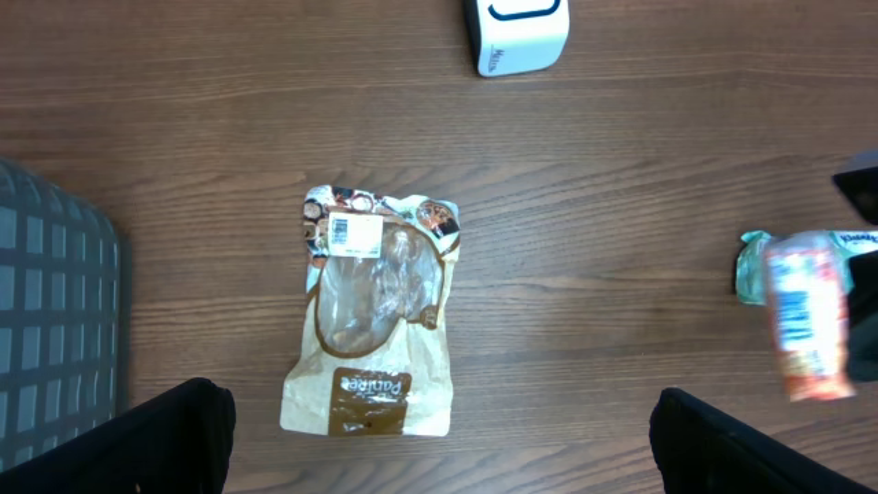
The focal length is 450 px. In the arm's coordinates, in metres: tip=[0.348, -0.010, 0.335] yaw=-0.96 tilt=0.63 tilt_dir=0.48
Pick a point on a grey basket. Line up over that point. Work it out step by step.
Grey basket: at (62, 327)
Spot straight below the gripper: (408, 342)
Error right in the image ≈ -0.246 m
Error up in the image ≈ 0.012 m
Image right, in the arm's axes = (cos(yaw), sin(yaw)) = (cos(-0.96), sin(-0.96)) = (0.574, -0.819)
Image up, in the arm's axes = (-sin(yaw), cos(yaw)) = (0.819, 0.574)
Move = error right * image right + error up * image up = -0.246 * (0.574, -0.819) + 0.012 * (0.819, 0.574) = (-0.131, 0.208) m
Target = tip + move = (0.348, -0.010) + (-0.131, 0.208) = (0.217, 0.198) m
Distance to move = sqrt((-0.131)^2 + 0.208^2) = 0.246 m
Lined up already (within 0.02 m)? 0.246 >= 0.02, so no
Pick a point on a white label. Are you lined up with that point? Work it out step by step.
White label: at (354, 228)
Spot straight below the gripper: (408, 342)
Error right in the image ≈ -0.050 m
Error up in the image ≈ 0.102 m
Image right, in the arm's axes = (cos(yaw), sin(yaw)) = (cos(-0.96), sin(-0.96)) = (0.574, -0.819)
Image up, in the arm's axes = (-sin(yaw), cos(yaw)) = (0.819, 0.574)
Move = error right * image right + error up * image up = -0.050 * (0.574, -0.819) + 0.102 * (0.819, 0.574) = (0.055, 0.099) m
Target = tip + move = (0.348, -0.010) + (0.055, 0.099) = (0.403, 0.089) m
Distance to move = sqrt(0.055^2 + 0.099^2) = 0.113 m
Lined up (within 0.02 m)? 0.113 >= 0.02, so no
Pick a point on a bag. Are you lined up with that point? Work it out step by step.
Bag: at (366, 384)
Spot straight below the gripper: (408, 342)
Error right in the image ≈ -0.036 m
Error up in the image ≈ -0.037 m
Image right, in the arm's axes = (cos(yaw), sin(yaw)) = (cos(-0.96), sin(-0.96)) = (0.574, -0.819)
Image up, in the arm's axes = (-sin(yaw), cos(yaw)) = (0.819, 0.574)
Move = error right * image right + error up * image up = -0.036 * (0.574, -0.819) + (-0.037) * (0.819, 0.574) = (-0.051, 0.008) m
Target = tip + move = (0.348, -0.010) + (-0.051, 0.008) = (0.297, -0.002) m
Distance to move = sqrt((-0.051)^2 + 0.008^2) = 0.052 m
Lined up (within 0.02 m)? 0.052 >= 0.02, so no
